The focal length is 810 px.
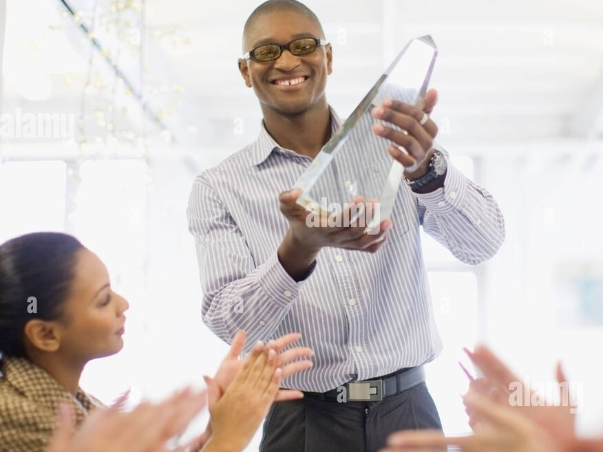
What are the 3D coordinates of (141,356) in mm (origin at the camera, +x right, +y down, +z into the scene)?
(-1245, 1020, 6347)

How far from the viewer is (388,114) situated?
1.23 metres

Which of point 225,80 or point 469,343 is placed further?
point 469,343

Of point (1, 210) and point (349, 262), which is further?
point (1, 210)

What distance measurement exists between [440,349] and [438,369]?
509 centimetres

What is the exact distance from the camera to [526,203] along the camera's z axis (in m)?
7.24

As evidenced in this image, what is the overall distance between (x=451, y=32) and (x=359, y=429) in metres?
3.72

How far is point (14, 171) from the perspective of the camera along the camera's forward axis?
6007 mm

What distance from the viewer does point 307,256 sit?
4.53ft

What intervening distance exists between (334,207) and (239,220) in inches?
20.9

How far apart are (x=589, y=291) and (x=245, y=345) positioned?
254 inches

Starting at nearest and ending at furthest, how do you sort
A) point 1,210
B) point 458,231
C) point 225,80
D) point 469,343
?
point 458,231, point 1,210, point 225,80, point 469,343

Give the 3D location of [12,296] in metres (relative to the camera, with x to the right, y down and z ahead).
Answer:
(-0.46, 0.11, 1.31)

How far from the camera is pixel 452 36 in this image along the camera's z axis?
4.91 metres

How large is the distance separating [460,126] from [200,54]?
2831 millimetres

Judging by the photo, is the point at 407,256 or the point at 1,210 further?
the point at 1,210

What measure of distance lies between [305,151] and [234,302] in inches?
16.1

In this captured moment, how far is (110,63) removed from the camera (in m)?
4.21

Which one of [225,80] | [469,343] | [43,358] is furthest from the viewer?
[469,343]

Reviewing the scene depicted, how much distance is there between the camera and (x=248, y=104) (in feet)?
21.5

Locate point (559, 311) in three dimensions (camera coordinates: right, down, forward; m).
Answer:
(2.31, 0.76, 7.11)

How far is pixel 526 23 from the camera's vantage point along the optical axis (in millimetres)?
4579

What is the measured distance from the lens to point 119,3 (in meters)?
3.82
